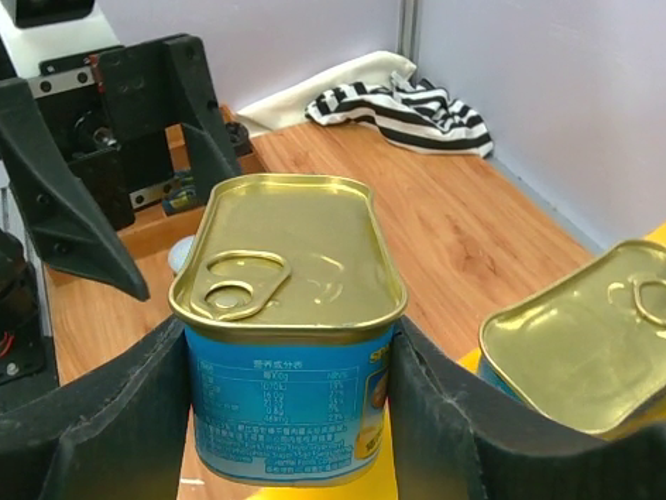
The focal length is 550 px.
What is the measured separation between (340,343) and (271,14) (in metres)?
0.909

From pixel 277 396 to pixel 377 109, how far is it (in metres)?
0.869

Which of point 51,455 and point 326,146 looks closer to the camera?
point 51,455

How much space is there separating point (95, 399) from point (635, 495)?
7.6 centimetres

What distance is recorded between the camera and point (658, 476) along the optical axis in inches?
1.51

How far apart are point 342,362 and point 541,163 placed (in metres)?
0.818

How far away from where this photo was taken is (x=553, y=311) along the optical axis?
0.691 ft

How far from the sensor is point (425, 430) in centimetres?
9.8

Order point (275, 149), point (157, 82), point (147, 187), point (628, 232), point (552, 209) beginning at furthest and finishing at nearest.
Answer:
point (275, 149) → point (552, 209) → point (628, 232) → point (147, 187) → point (157, 82)

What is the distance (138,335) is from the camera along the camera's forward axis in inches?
27.19

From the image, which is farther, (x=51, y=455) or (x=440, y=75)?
(x=440, y=75)

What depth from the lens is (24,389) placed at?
63.2 cm

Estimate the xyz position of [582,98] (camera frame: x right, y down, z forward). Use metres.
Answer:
(0.333, -0.203, 0.742)

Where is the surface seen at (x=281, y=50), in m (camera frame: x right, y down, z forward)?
(-0.092, -0.354, 0.972)

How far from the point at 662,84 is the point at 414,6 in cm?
50.8

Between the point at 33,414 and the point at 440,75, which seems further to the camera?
the point at 440,75

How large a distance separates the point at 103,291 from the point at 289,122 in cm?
46.8

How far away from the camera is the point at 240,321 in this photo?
11.8cm

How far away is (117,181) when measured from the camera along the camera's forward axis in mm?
320

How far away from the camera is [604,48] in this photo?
686mm

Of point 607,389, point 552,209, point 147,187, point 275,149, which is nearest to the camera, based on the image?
point 607,389

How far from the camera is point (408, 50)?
3.502 ft

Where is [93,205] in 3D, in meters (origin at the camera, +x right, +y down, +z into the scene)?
(-0.119, -0.022, 0.269)
